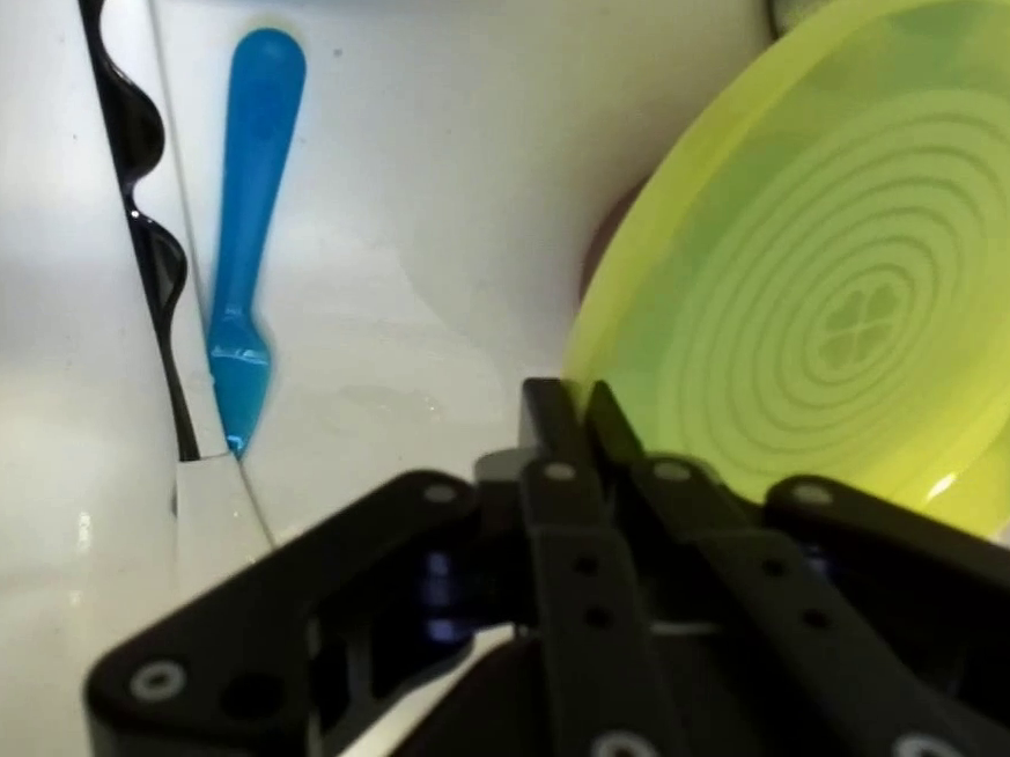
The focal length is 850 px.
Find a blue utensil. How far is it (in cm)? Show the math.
Location: (270, 66)
Edge pixels: (226, 436), (273, 29)
Size in pixels = √((273 − 226)² + (436 − 29)²) = 410 px
Real size ≈ 13.6 cm
Depth = focal length × real size / size in pixels = 850 × 13.6 / 410 = 28.2 cm
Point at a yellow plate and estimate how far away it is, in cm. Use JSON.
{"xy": [855, 324], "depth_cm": 20.1}
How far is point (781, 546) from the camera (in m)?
0.100
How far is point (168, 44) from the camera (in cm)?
25.4
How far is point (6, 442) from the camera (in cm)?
28.8
